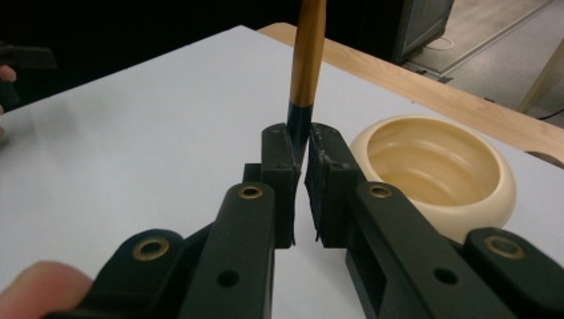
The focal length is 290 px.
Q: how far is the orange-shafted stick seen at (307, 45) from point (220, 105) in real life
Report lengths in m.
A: 0.336 m.
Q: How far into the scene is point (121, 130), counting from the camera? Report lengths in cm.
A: 38.3 cm.
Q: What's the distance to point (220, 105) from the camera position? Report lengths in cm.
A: 40.3 cm.
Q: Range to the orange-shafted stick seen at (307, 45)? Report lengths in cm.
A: 8.4 cm.
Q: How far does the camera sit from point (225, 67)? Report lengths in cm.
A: 48.3 cm.
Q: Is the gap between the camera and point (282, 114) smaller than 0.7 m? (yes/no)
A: Yes.
